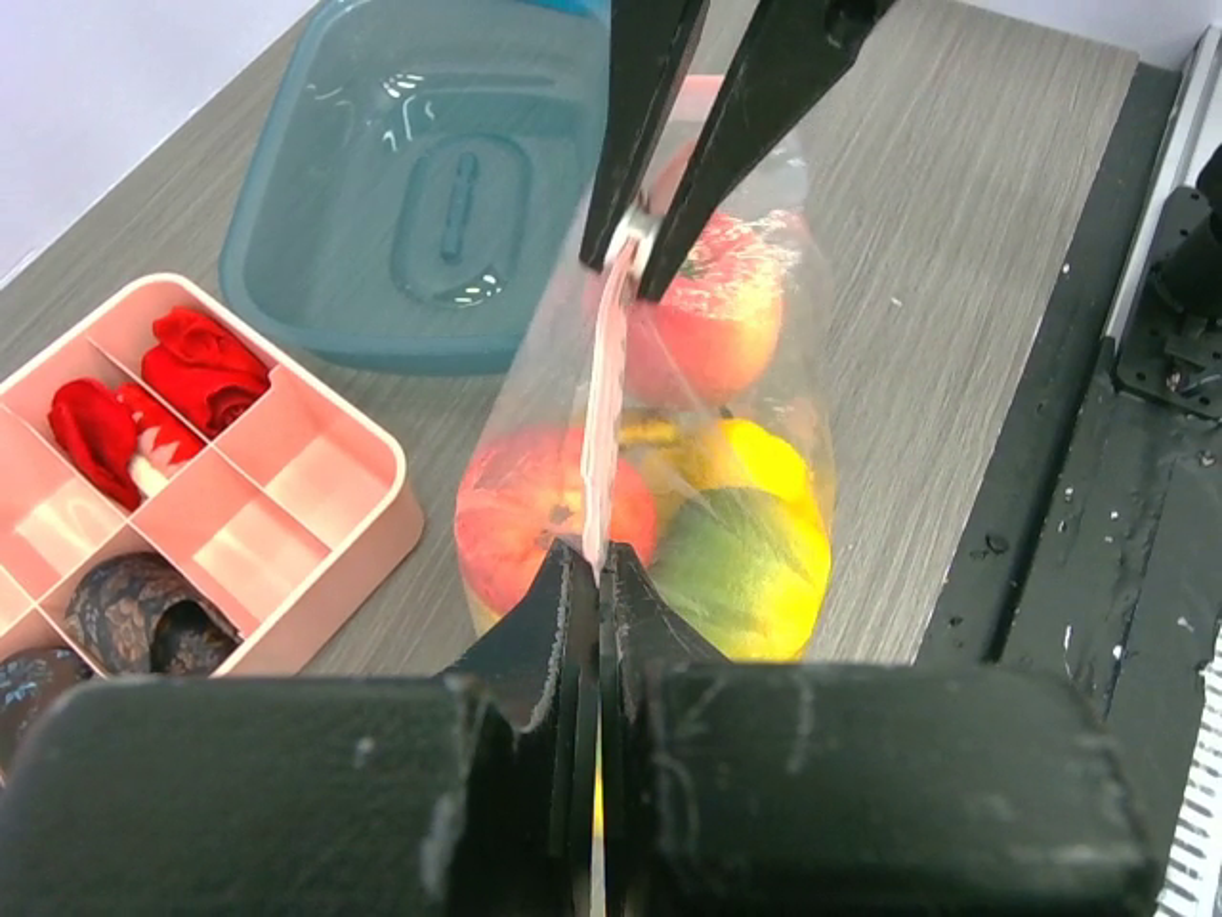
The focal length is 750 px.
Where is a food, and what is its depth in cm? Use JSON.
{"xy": [739, 568], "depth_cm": 23.1}
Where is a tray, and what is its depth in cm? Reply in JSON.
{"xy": [294, 514], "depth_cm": 47.6}
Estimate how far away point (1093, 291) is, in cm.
54.3
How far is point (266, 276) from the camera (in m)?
0.495
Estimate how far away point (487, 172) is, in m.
0.600
